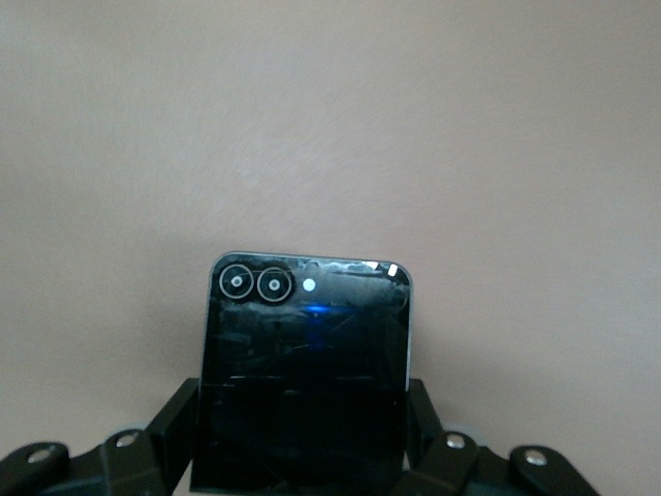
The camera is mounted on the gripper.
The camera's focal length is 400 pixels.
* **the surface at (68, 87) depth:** 19.1 cm
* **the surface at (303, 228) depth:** 19.2 cm
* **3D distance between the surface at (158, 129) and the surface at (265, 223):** 6.9 cm
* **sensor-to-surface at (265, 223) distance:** 19.1 cm
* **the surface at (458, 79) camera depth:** 19.5 cm
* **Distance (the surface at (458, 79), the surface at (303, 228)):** 10.6 cm
